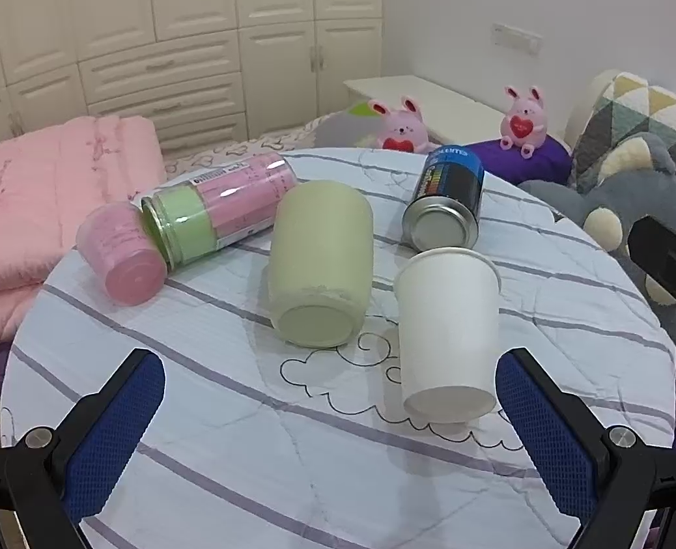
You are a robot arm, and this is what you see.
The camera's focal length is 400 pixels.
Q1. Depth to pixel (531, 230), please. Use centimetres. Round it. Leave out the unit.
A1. 37

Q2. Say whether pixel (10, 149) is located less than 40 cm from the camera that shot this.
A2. no

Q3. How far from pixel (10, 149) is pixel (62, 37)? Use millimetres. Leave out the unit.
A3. 691

